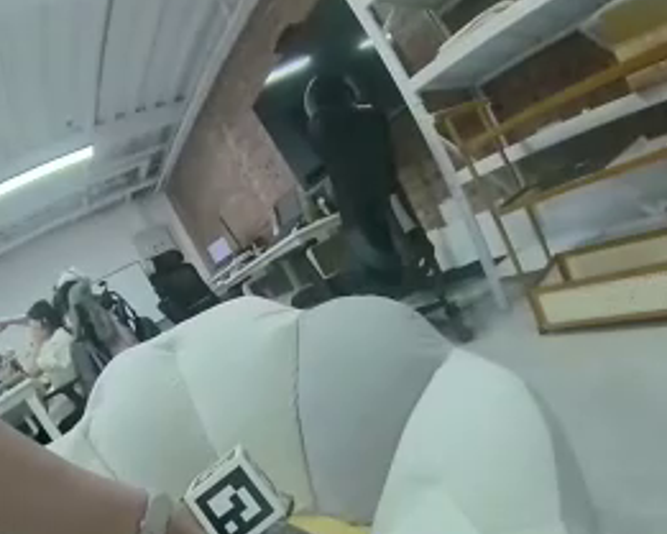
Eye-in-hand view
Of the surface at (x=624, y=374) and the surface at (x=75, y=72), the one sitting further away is the surface at (x=75, y=72).
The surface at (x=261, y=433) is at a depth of 0.54 m.
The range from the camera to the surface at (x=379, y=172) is 1.47 m.
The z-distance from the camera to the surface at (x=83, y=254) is 4.54 m.
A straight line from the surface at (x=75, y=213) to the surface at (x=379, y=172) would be 4.54 m long.
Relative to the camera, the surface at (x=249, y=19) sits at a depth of 2.91 m.
